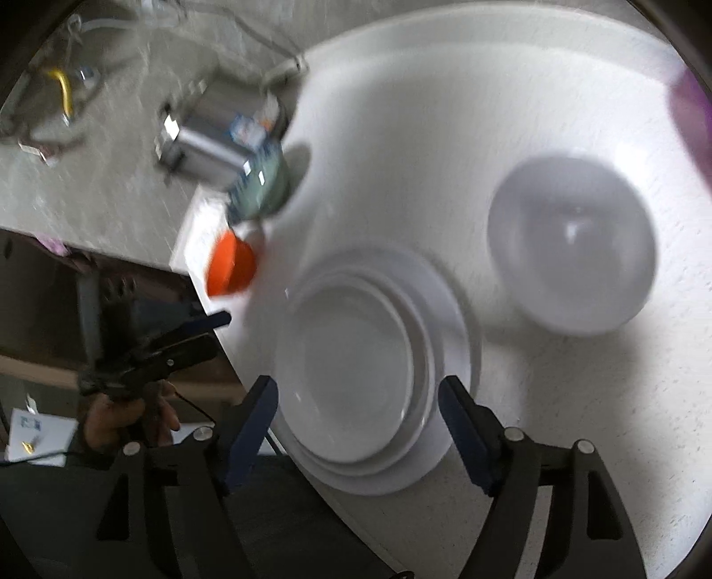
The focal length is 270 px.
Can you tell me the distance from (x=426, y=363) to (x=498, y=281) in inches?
3.13

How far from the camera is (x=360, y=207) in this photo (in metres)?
0.268

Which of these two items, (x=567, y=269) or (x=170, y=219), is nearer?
(x=567, y=269)

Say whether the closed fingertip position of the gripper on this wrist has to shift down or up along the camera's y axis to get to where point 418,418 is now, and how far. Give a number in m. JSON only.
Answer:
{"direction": "down", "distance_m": 0.047}

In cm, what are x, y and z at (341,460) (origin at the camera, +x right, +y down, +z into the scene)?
(-1.3, 13.4, 21.1)

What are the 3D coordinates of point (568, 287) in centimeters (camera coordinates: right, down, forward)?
(14.0, -1.3, 14.0)

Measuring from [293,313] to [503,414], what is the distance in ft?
0.702

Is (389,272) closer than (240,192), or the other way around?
(389,272)

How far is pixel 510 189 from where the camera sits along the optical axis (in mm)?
174

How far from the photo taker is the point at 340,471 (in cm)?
21.6

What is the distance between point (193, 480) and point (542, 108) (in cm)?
32.3

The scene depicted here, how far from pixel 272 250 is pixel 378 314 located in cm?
20.7

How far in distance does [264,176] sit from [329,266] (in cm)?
23.2

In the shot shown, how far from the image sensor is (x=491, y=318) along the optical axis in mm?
173

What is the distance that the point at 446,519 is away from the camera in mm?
158

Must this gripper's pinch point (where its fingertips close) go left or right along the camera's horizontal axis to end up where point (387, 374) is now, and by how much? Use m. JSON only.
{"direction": "right", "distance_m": 0.023}

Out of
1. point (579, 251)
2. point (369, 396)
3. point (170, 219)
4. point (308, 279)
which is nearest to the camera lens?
point (579, 251)

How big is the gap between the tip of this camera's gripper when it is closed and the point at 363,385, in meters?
0.101

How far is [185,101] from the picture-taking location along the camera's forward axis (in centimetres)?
28.1

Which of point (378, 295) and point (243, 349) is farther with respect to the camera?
point (243, 349)

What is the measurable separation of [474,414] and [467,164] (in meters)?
0.207

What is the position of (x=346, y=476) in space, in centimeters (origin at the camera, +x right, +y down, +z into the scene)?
(-0.9, 15.6, 21.7)

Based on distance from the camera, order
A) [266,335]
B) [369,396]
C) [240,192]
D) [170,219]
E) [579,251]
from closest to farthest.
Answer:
[579,251] < [369,396] < [266,335] < [240,192] < [170,219]

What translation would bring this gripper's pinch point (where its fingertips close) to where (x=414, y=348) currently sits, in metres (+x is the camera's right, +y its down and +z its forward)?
(0.042, -0.005, 0.072)

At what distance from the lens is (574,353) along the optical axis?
13.2 cm

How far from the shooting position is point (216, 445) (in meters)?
0.066

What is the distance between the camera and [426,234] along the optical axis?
8.48 inches
